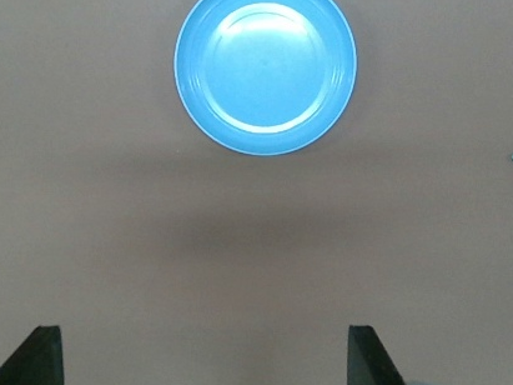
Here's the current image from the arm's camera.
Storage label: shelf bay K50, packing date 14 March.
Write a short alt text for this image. A blue plate on a plain greyish-brown surface, seen from above by a gripper's camera.
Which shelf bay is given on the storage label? Shelf bay K50
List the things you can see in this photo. A round blue plate, a plain greyish-brown surface, and two dark gripper fingers at the bottom edge.
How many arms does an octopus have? An octopus has eight arms.
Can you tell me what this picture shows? It shows a view looking down at a shiny blue plate near the top of a bare greyish-brown surface, with the dark tips of a gripper in the lower corners.
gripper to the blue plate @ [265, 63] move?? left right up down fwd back Right 0.041 m, up 0.129 m, forward 0.391 m
